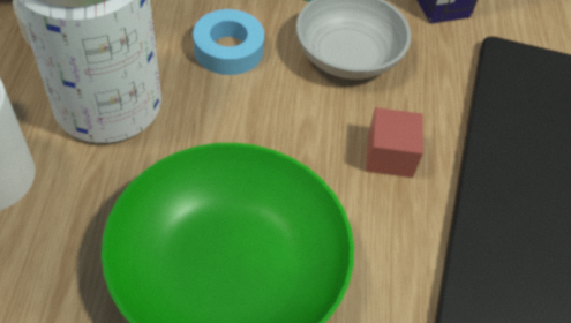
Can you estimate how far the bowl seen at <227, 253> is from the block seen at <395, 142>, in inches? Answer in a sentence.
It comes to 5.8 in.
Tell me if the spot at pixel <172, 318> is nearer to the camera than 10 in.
nope
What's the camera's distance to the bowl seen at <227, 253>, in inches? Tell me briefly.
Approximately 18.2 in.
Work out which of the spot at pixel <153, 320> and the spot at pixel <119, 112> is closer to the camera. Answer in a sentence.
The spot at pixel <153, 320> is in front.
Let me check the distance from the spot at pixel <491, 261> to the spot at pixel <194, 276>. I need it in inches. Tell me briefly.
About 8.1 in apart.
